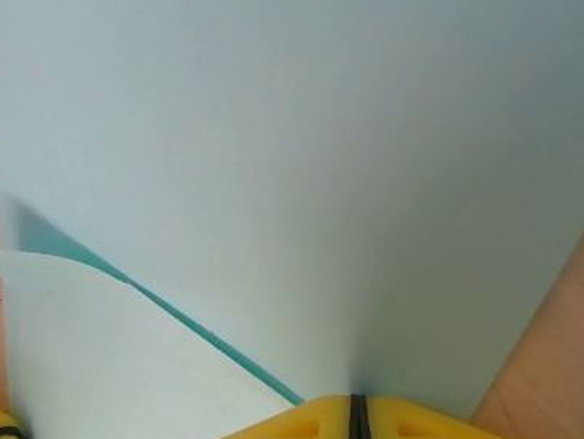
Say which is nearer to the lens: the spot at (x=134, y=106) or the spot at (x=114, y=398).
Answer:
the spot at (x=134, y=106)
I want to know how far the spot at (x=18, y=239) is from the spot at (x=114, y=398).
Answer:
~1.5 inches
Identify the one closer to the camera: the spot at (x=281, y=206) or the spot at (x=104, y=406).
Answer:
the spot at (x=281, y=206)
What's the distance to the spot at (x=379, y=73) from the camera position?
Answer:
~2.8 inches
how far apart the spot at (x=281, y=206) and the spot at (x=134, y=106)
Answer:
~1.1 inches
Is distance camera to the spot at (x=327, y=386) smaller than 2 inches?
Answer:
nope
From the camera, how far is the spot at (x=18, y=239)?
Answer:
~5.1 inches
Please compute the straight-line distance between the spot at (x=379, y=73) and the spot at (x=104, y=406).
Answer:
~3.9 inches
